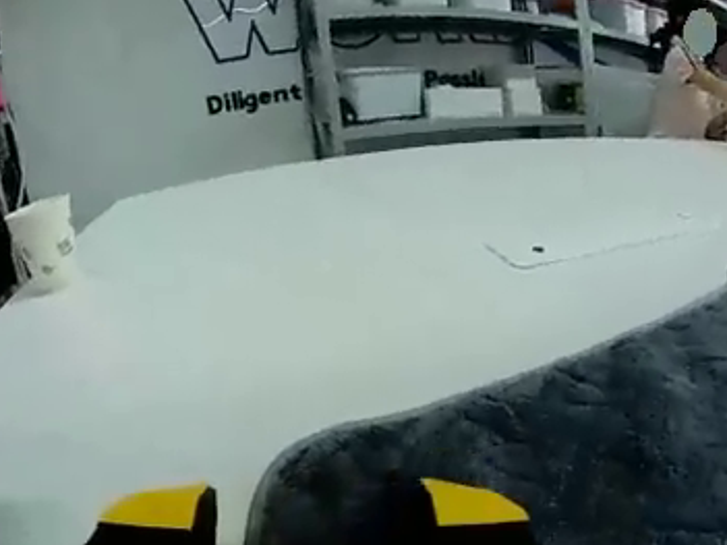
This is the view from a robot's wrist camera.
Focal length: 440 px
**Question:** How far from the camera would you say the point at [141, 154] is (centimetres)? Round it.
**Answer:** Approximately 216 centimetres

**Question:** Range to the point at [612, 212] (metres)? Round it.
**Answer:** Approximately 0.41 metres

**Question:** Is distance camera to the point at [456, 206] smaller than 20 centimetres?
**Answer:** No

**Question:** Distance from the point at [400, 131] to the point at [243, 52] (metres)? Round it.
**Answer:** Approximately 1.02 metres

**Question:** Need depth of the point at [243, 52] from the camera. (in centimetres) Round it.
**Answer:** Approximately 218 centimetres

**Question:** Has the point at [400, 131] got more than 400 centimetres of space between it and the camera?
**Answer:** No

